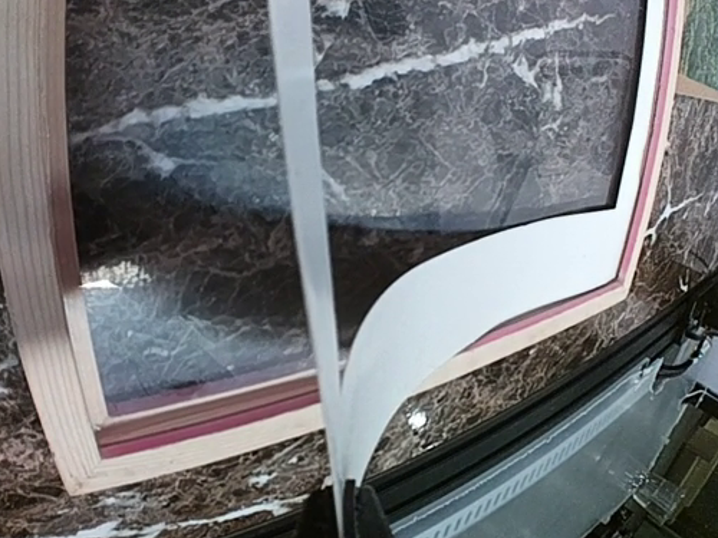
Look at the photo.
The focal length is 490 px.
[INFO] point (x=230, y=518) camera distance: 20.0 centimeters
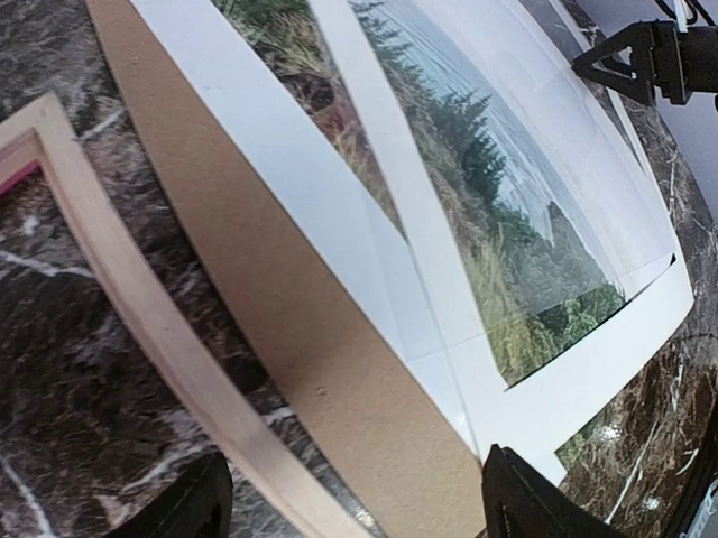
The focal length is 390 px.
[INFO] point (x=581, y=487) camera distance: 19.0 centimeters
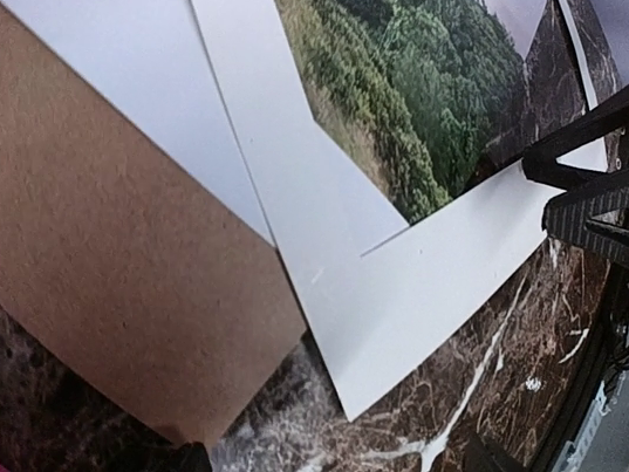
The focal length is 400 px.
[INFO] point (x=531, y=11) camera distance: 19.4 centimeters
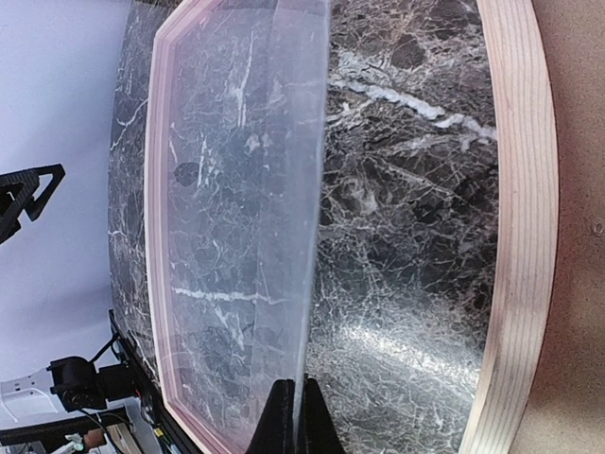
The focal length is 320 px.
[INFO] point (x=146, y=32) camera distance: 38.7 centimeters
